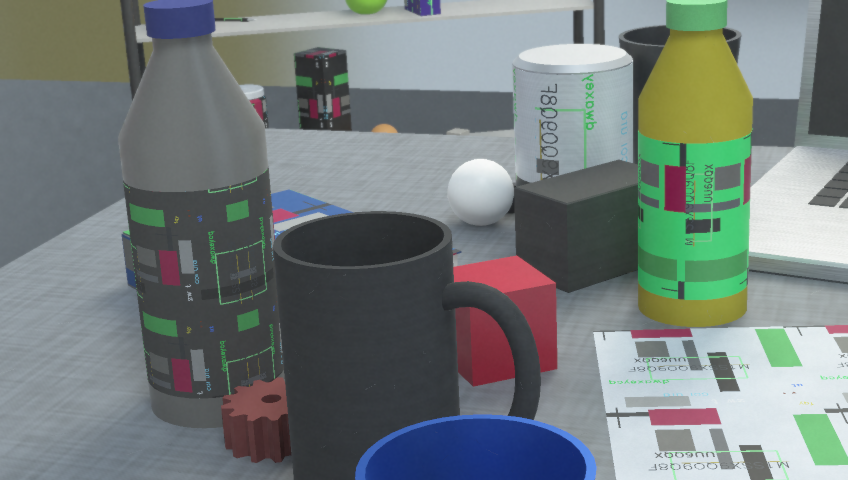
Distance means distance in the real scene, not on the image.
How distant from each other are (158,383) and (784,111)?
14.905ft

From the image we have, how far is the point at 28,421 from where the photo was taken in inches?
25.38

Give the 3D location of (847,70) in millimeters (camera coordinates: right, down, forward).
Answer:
(298, -119, 968)

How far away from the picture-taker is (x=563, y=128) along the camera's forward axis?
827 mm

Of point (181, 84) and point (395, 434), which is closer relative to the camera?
point (395, 434)

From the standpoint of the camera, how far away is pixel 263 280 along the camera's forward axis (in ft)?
2.043

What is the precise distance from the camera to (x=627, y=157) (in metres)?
0.849

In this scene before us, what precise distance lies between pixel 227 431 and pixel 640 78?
1.292 feet

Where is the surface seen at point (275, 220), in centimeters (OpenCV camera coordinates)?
(-8.8, -1.2, 81.1)

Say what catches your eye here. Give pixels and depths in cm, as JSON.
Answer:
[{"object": "bottle", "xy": [694, 174], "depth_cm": 68.6}]

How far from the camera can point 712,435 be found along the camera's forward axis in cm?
59.7

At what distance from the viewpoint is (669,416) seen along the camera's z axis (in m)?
0.616

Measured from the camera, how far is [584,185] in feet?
2.560

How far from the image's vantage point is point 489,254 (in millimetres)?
835

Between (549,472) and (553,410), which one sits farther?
(553,410)

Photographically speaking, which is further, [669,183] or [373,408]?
[669,183]

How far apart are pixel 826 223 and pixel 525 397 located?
0.368 m

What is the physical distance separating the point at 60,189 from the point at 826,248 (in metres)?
3.897
